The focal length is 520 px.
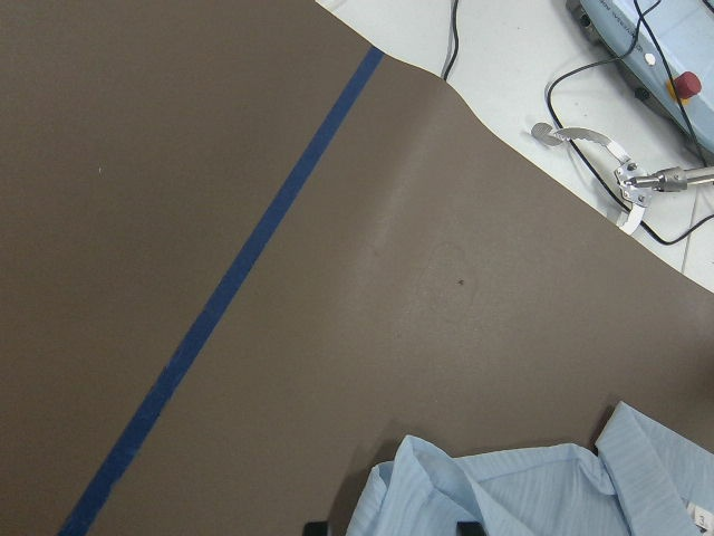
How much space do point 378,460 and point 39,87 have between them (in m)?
0.26

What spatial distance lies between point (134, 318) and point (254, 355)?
60 mm

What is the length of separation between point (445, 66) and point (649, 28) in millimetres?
267

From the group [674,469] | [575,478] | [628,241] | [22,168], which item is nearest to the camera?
[22,168]

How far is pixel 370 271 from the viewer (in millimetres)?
304

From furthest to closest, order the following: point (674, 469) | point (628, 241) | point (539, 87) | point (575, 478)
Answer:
point (539, 87)
point (628, 241)
point (674, 469)
point (575, 478)

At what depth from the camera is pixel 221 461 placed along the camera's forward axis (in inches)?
9.64

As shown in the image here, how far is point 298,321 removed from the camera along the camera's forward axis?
278 millimetres

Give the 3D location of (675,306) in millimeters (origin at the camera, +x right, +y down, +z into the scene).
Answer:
(243, 27, 396)

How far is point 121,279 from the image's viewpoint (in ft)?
0.82

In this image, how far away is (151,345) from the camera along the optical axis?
247mm

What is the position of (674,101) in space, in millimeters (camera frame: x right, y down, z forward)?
(363, -195, 592)

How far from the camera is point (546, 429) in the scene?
0.32 m

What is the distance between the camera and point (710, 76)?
2.065ft

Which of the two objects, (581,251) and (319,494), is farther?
(581,251)

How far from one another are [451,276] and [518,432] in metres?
0.10

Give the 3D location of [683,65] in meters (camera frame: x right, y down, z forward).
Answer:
(0.383, -0.242, 0.606)

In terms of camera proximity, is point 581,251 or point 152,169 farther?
point 581,251

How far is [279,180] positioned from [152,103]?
0.08 m

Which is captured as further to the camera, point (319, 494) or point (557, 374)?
point (557, 374)

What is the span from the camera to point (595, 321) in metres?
0.36

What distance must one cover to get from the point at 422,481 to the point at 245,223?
0.17m

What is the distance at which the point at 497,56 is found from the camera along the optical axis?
545mm
